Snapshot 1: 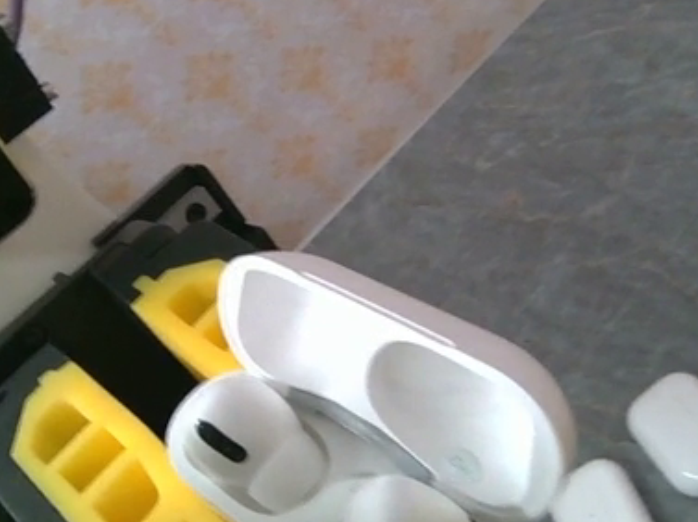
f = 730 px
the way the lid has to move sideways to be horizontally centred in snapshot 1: left.
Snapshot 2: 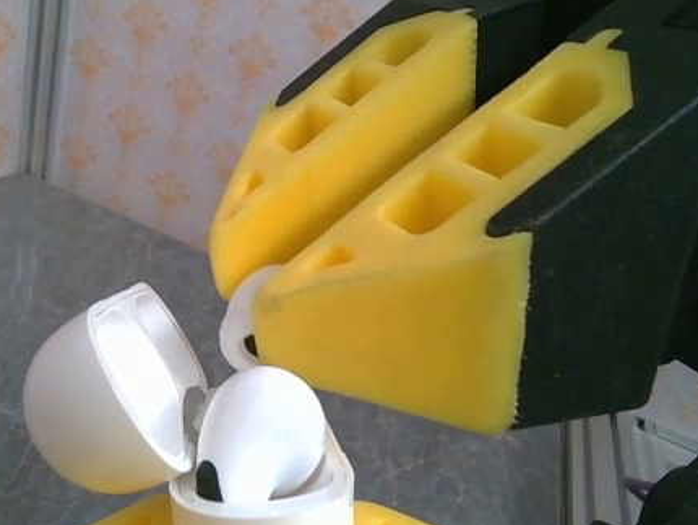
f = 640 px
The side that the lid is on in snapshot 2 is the left.
